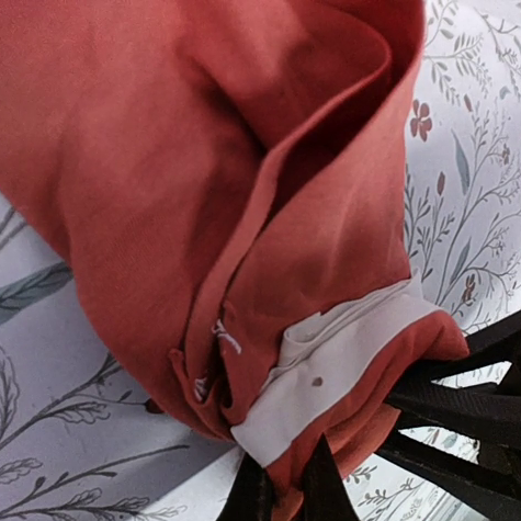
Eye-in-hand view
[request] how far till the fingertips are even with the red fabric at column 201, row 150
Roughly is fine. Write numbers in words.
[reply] One centimetre.
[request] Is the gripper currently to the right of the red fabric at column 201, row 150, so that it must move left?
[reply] Yes.
